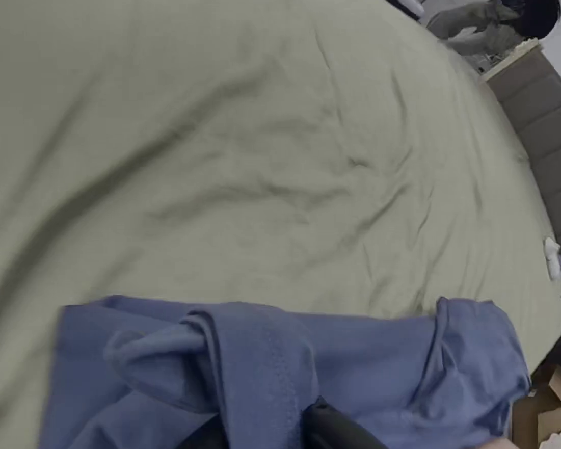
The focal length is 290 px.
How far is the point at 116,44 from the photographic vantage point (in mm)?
210

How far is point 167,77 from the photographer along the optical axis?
0.22 meters

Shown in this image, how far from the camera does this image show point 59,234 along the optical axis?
139mm

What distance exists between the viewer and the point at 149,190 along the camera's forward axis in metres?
0.17

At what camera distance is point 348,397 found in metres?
0.14

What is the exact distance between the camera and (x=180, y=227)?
0.17 m

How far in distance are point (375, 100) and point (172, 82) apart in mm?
258

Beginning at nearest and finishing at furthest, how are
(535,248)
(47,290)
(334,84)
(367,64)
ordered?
(47,290) → (334,84) → (367,64) → (535,248)

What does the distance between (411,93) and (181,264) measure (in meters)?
0.46

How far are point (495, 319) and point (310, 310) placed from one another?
17.5 centimetres

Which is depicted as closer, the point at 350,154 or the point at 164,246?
the point at 164,246

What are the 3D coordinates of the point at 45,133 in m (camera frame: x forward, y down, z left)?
(0.154, -0.070, 0.162)

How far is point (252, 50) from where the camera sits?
0.28 meters

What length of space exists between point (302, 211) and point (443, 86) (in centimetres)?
59.8

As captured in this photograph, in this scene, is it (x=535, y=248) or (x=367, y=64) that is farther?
(x=535, y=248)

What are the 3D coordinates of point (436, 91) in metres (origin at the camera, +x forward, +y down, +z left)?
(0.520, -0.290, -0.322)

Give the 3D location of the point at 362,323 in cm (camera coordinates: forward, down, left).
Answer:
(16.3, 5.9, -4.9)

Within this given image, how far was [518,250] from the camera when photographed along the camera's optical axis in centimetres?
46.2

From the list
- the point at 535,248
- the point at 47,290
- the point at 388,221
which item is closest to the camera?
the point at 47,290

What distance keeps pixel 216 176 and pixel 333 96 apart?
0.615 ft

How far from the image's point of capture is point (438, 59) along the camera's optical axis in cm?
68.9

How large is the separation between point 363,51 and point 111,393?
1.724ft

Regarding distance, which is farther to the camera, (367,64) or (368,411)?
(367,64)
